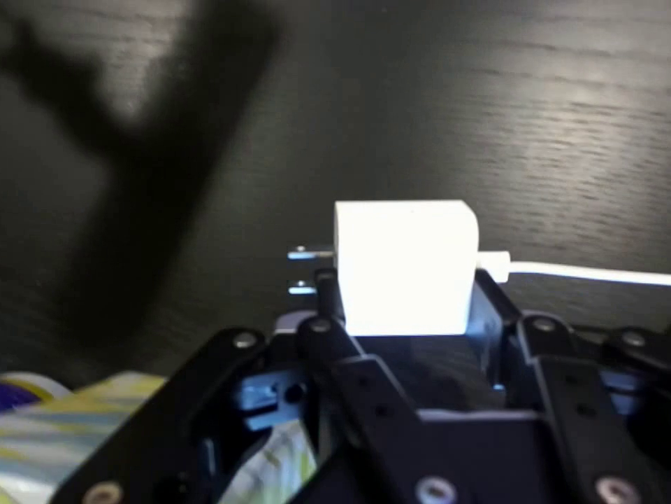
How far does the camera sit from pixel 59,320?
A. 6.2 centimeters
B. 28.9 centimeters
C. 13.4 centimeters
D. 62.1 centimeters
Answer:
B. 28.9 centimeters
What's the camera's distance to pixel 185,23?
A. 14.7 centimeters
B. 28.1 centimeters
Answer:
B. 28.1 centimeters
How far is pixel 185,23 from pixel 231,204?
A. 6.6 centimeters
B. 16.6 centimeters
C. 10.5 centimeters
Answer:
C. 10.5 centimeters
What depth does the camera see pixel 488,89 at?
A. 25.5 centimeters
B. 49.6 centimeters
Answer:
A. 25.5 centimeters
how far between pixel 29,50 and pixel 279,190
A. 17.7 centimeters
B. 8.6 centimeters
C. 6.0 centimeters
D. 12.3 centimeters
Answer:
A. 17.7 centimeters
